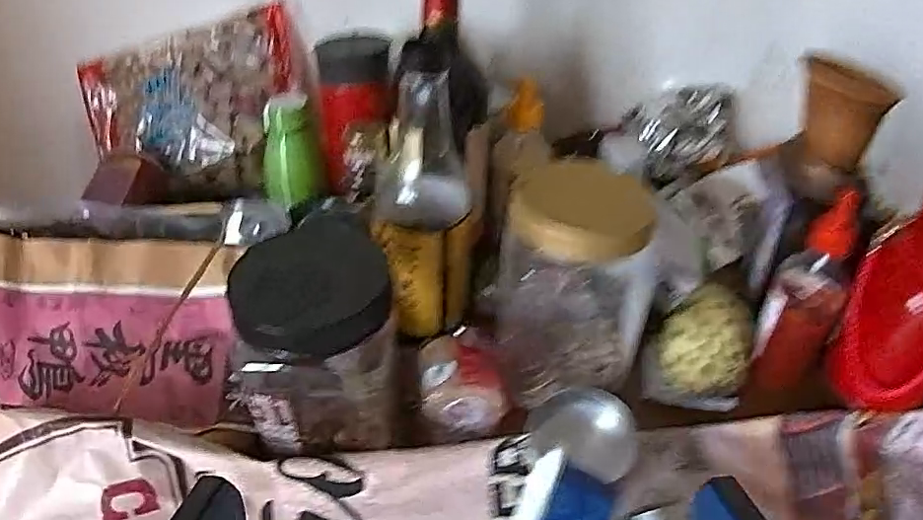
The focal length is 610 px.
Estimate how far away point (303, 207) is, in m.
0.471
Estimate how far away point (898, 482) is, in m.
0.370
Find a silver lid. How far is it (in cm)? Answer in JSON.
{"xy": [586, 430], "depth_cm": 39.4}
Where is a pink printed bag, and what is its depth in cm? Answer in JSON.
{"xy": [73, 327], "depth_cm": 36.7}
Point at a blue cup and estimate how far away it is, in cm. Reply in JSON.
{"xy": [566, 509], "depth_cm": 30.2}
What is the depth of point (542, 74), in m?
0.570
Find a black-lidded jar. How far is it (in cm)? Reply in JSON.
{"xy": [315, 346], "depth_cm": 28.7}
